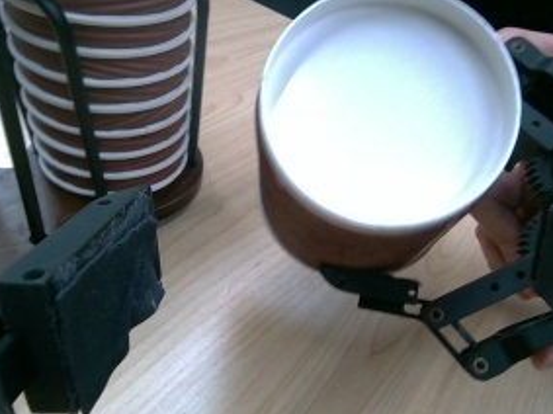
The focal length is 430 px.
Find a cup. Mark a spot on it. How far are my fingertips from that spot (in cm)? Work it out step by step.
Where the fingertips would meet: pixel (339, 227), depth ≈ 11.4 cm
Cup: pixel (389, 98), depth ≈ 11.2 cm
Forward = object depth − fingertip depth = 11.2 − 11.4 = -0.2 cm
Right of the fingertips ≈ 1.3 cm
Down from the fingertips ≈ -3.4 cm
Straight-line distance = √(forward² + right² + down²) = √((-0.2)² + 1.3² + (-3.4)²) = 3.6 cm
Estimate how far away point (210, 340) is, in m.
0.205
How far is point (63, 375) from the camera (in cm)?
6.8
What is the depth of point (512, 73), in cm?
10.5
